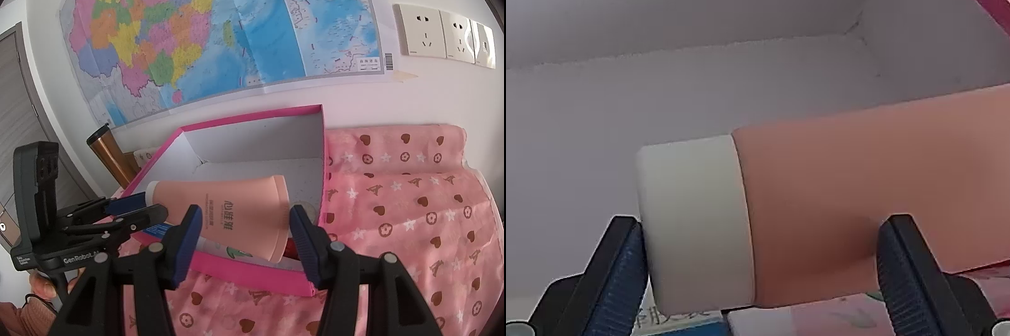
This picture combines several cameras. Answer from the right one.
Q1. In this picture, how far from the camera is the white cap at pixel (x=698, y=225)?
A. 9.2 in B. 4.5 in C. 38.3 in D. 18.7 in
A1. B

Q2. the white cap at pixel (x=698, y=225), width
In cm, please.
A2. 2.2 cm

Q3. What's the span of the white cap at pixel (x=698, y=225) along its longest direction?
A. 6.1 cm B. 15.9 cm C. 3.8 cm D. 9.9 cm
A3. C

